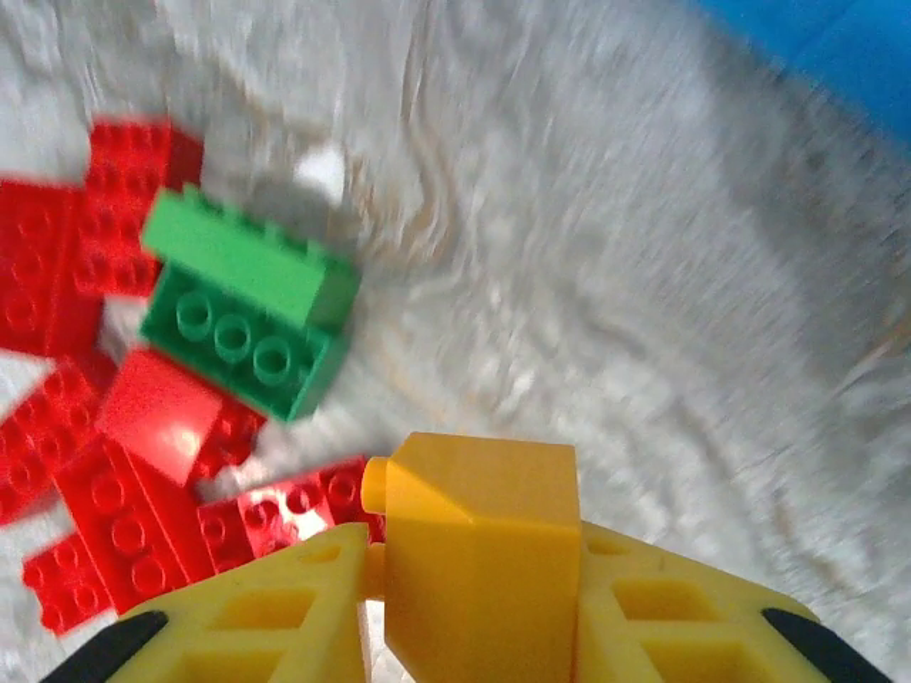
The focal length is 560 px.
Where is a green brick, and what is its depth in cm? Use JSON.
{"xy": [279, 369], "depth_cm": 18.6}
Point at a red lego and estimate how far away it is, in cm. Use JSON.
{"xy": [49, 320], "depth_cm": 20.1}
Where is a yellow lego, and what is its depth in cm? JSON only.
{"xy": [504, 589], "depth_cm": 7.1}
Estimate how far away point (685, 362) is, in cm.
18.1
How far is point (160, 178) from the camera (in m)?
0.19
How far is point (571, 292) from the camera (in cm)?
18.7
